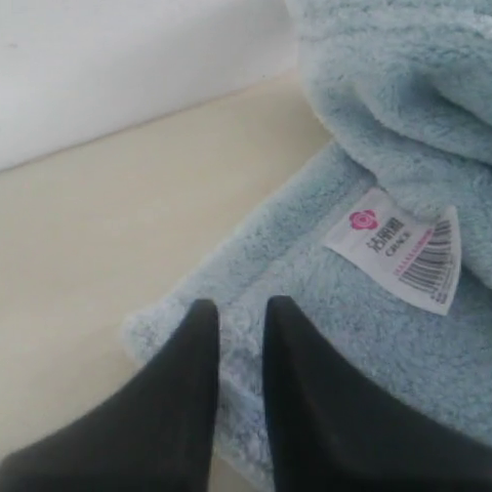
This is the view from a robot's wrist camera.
<question>As viewed from the wrist camera, by how much is the towel at (442, 97) above or below the gripper's line, in m?</question>
<answer>Looks like 0.056 meters up.</answer>
<question>Question for the scene: gripper goes 0.06 meters ahead in its facing direction — is the towel at (442, 97) still beyond it?</question>
<answer>No.</answer>
<question>how far to strafe and how far to raise or lower to aim at the label
I need it in m.</question>
<answer>Move the gripper 0.048 meters right and 0.010 meters up.</answer>
<question>Relative to the gripper, is the towel at (442, 97) on the left?</question>
<answer>No.</answer>
<question>what depth is the label at
I need it in m.</question>
<answer>It's roughly 0.150 meters from the lens.</answer>
